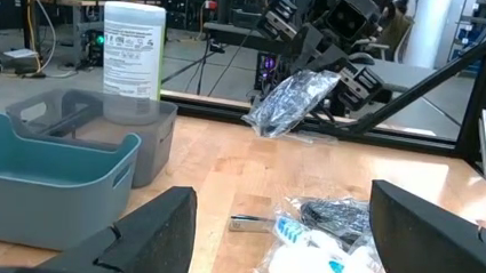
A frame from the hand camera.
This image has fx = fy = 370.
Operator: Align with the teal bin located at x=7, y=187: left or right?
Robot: left
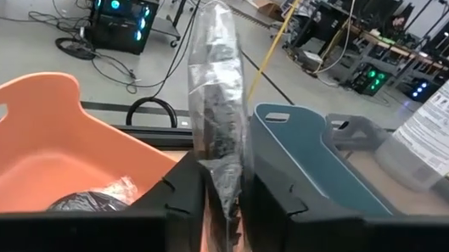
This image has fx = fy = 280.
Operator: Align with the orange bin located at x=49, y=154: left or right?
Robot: left
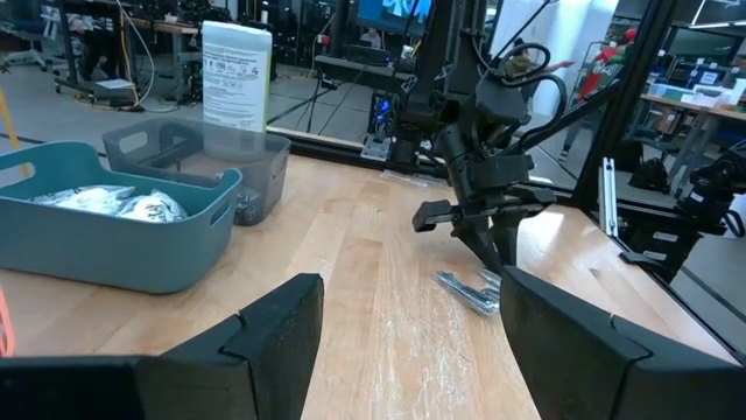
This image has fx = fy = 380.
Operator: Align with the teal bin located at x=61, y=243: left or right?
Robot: left
